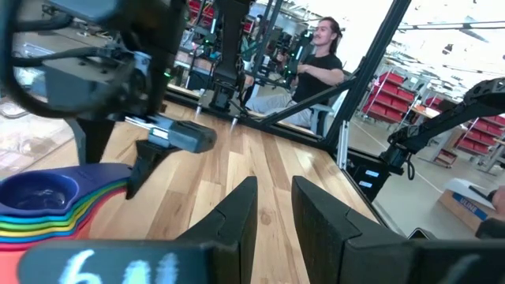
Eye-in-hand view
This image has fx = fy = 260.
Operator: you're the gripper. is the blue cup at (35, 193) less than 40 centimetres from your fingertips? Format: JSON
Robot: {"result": true}
